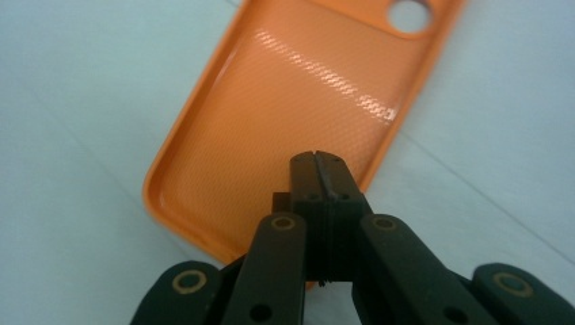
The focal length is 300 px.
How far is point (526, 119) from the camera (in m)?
0.107
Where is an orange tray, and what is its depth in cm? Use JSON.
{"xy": [312, 79], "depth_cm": 12.0}
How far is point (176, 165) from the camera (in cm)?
12.3
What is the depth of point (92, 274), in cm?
12.3
